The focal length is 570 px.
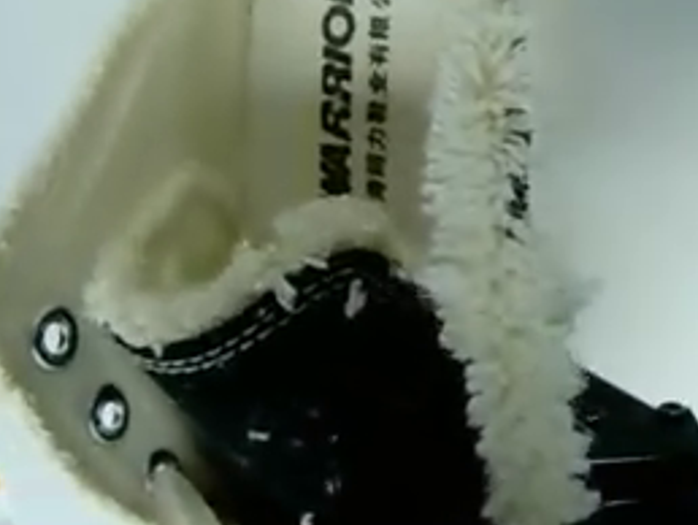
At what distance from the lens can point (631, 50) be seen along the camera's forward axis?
169 millimetres

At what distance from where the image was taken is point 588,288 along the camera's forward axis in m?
0.20

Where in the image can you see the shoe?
(355, 87)

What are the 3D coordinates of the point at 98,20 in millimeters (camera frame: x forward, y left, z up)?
(238, 127, 104)

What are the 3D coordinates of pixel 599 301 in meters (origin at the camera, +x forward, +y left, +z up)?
(0.195, -0.090, -0.016)

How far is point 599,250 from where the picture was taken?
7.53 inches

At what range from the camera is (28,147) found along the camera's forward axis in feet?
0.73

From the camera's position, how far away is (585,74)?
0.18 m

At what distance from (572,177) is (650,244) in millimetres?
38

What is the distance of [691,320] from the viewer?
0.587ft

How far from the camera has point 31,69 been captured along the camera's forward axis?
21.5cm

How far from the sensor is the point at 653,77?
167mm
